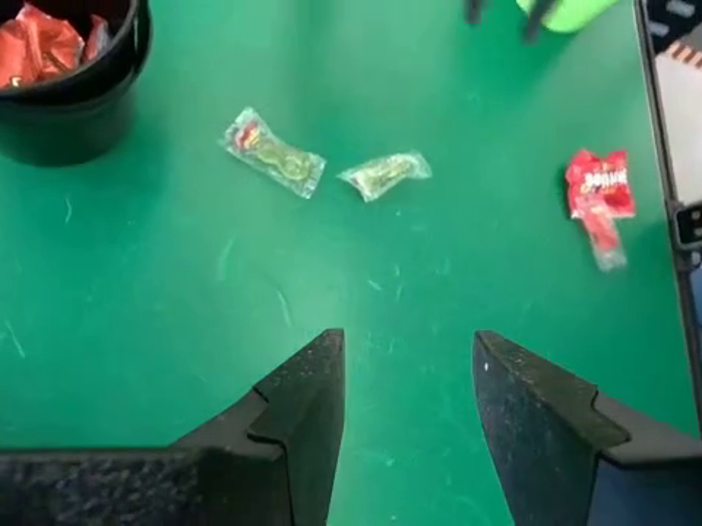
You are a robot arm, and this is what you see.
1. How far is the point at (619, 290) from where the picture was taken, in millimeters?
Close to 448 mm.
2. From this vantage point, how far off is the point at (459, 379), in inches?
Somewhere near 14.9 in.
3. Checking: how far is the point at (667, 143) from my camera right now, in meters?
It's about 0.519 m away.
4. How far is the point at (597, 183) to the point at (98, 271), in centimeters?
Straight line: 44.3 cm.
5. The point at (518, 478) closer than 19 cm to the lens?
Yes
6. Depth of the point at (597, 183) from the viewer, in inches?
18.0 in, roughly.
